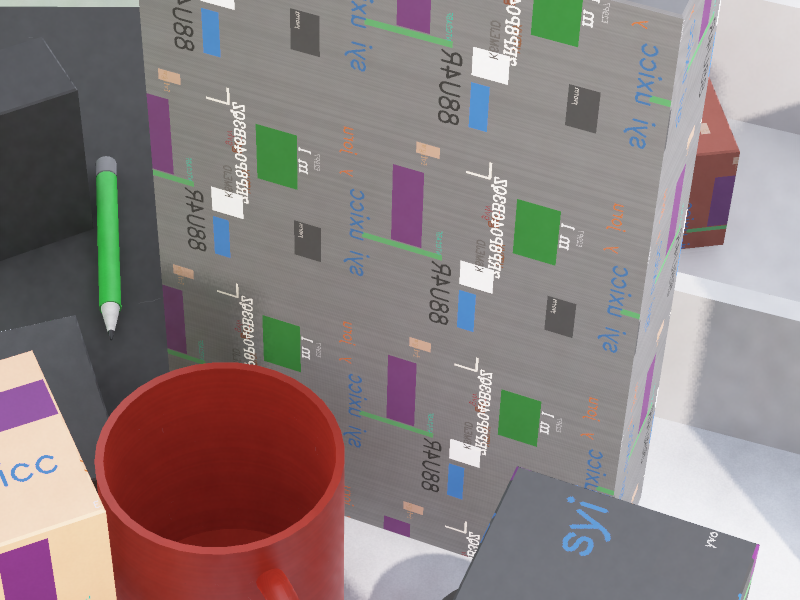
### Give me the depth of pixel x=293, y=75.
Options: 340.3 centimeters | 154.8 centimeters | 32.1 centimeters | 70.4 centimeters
70.4 centimeters

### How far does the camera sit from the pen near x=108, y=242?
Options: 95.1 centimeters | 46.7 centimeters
95.1 centimeters

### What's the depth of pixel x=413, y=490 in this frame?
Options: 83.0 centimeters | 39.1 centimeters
83.0 centimeters

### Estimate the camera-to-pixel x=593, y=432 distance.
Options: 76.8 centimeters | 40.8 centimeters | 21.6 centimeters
76.8 centimeters

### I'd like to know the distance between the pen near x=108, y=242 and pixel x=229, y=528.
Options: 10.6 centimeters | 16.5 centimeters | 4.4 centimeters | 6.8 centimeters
16.5 centimeters

